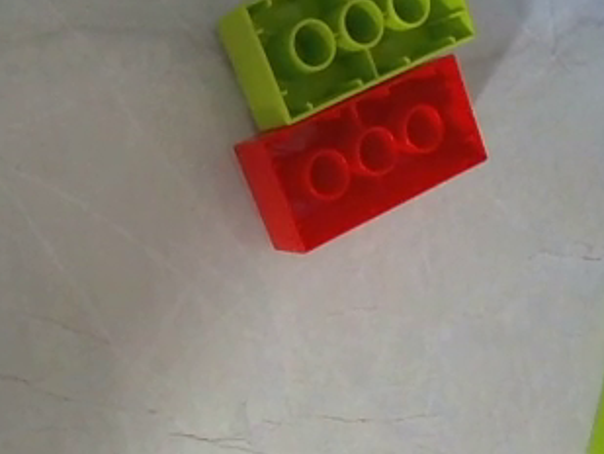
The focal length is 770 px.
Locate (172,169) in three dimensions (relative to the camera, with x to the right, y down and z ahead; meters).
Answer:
(-0.035, -0.015, 0.208)

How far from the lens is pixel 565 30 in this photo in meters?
0.266

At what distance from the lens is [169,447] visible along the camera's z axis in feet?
0.684

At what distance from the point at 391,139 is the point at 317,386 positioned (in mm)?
75

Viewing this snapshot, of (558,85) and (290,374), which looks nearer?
(290,374)

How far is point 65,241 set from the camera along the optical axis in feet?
0.640

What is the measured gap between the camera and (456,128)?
223mm

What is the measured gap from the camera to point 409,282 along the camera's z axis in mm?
242

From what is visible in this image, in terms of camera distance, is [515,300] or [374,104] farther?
[515,300]

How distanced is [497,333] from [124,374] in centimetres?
12.5

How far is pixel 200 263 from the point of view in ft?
0.694

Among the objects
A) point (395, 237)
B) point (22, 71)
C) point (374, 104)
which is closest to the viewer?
point (22, 71)

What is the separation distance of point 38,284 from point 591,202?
0.615 ft

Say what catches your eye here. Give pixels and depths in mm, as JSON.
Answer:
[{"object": "red brick", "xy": [364, 155], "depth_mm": 212}, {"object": "lime green brick", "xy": [339, 24], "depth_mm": 204}]

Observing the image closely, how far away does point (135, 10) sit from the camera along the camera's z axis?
0.663 ft

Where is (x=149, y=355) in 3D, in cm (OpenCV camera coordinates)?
(-4.2, 3.5, 20.6)

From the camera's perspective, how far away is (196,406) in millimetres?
212

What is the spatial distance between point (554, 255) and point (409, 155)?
8.0 cm
